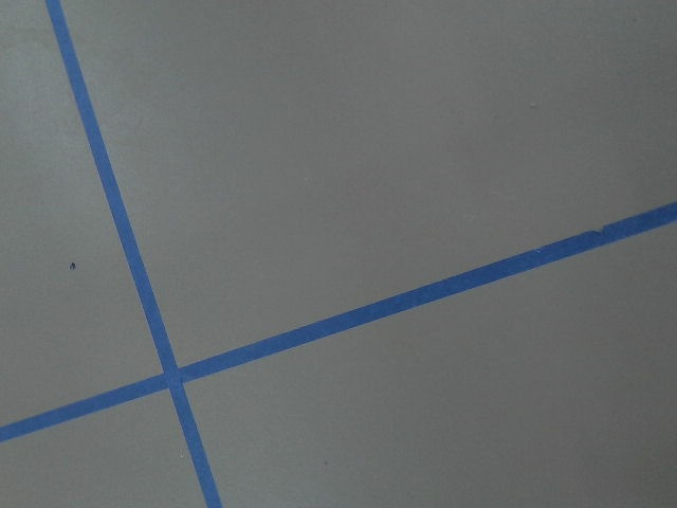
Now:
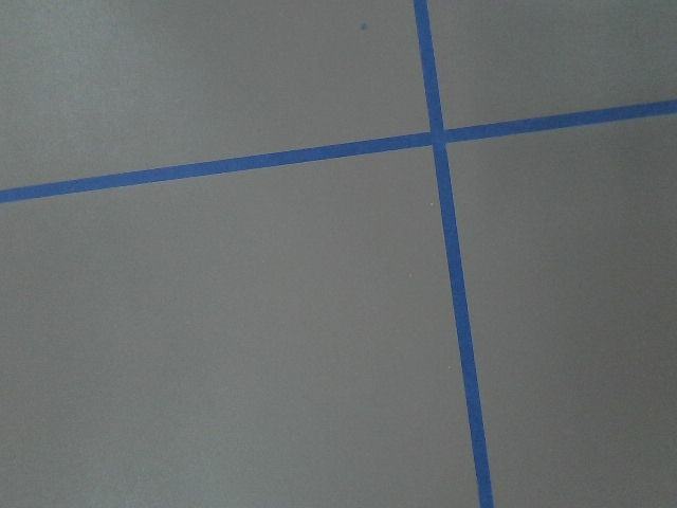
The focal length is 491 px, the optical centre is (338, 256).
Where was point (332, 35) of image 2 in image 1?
[44, 283]
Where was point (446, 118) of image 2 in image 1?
[177, 355]
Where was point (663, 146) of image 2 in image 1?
[429, 347]
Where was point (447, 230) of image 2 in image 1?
[204, 483]
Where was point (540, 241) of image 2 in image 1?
[307, 483]
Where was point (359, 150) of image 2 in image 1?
[95, 407]
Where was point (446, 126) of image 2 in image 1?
[179, 364]
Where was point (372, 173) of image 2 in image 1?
[114, 429]
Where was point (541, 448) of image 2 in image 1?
out of view
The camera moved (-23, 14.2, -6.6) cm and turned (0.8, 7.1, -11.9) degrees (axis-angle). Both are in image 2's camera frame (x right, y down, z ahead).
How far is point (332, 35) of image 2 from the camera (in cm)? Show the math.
In image 1: (44, 283)
Lens distortion: small
With the camera's turn undone = (44, 283) rotated by (-0.8, -7.1, 11.9) degrees = (-45, 219)
Parallax in x = -45 - 332 = -377 px
Pixels from centre = -45 - 338 = -383 px
Depth = (focal length * move right - pixels from centre * move ahead) / parallax = (491 * (-23) - (-383) * (-6.6)) / (-377) = (-11293 - 2527.8) / (-377) = -13820.8 / (-377) = 36.7 cm
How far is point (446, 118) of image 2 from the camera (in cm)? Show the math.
In image 1: (177, 355)
Lens distortion: small
With the camera's turn undone = (177, 355) rotated by (-0.8, -7.1, 11.9) degrees = (87, 324)
Parallax in x = 87 - 446 = -359 px
Pixels from centre = 87 - 338 = -251 px
Depth = (focal length * move right - pixels from centre * move ahead) / parallax = (491 * (-23) - (-251) * (-6.6)) / (-359) = (-11293 - 1656.6) / (-359) = -12949.6 / (-359) = 36.1 cm
